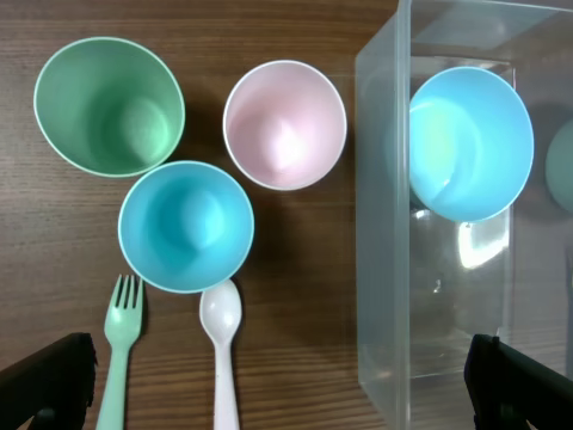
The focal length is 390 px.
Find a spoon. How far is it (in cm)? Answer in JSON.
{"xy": [219, 302], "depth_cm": 30.7}
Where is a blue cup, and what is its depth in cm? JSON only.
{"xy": [188, 221], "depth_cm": 30.0}
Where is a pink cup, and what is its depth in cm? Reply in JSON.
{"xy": [285, 123], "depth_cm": 31.1}
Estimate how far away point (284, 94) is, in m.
0.28
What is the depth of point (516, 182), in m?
0.30
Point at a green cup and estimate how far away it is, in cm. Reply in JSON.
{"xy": [110, 111], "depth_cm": 28.0}
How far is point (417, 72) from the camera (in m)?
0.34
